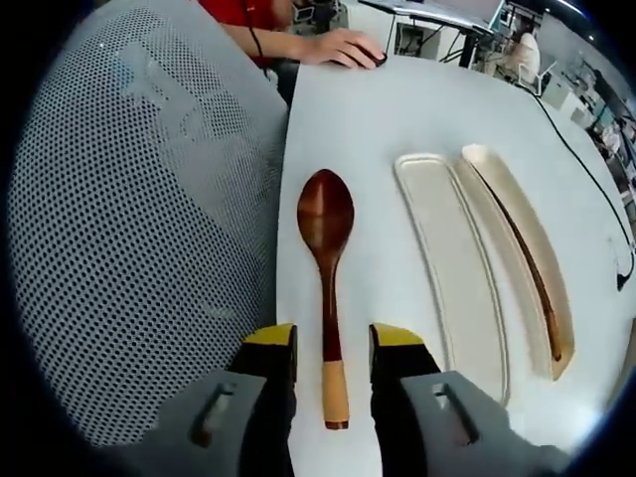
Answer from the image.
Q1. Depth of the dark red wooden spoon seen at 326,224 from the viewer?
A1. Around 14.5 centimeters.

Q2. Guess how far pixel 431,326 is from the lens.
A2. 11.9 centimeters, roughly.

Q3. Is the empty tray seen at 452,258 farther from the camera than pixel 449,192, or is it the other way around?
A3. Pixel 449,192 is deeper.

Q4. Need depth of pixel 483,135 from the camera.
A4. Its depth is about 18.9 centimeters.

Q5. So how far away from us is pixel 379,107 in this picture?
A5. 21.3 centimeters from the camera.

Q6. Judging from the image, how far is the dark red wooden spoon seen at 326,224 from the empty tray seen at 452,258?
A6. roughly 9.7 centimeters

